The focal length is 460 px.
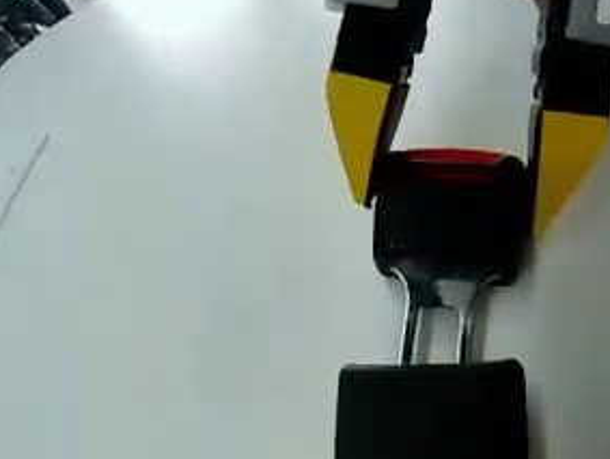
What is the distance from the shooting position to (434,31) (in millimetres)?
248

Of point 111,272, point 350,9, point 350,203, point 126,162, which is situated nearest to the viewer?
point 350,9

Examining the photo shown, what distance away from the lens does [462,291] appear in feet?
0.463

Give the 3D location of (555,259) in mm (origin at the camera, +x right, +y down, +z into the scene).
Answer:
(88, 8, 144)

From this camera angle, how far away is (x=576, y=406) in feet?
0.374

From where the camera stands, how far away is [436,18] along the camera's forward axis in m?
0.257

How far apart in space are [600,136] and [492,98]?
3.56 inches

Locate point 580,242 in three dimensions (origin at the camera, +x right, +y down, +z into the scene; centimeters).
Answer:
(9.9, 0.1, 14.4)

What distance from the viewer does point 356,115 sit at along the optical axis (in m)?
0.143

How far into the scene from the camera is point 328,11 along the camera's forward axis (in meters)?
0.300

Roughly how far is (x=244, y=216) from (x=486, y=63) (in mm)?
143

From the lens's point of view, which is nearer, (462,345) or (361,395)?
(361,395)

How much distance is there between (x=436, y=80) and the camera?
21.8 centimetres

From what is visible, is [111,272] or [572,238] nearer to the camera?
[572,238]

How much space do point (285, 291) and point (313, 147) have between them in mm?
76

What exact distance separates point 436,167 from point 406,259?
0.108 feet

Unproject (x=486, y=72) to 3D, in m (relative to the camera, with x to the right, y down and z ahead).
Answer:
(0.086, -0.084, 0.212)

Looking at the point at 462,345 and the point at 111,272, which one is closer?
the point at 462,345

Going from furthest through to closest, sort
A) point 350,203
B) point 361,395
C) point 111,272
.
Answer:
1. point 111,272
2. point 350,203
3. point 361,395

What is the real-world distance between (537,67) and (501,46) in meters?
0.119

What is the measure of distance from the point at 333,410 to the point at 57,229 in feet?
0.736

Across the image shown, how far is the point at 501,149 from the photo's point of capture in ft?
0.593

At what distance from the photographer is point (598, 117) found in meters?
0.114
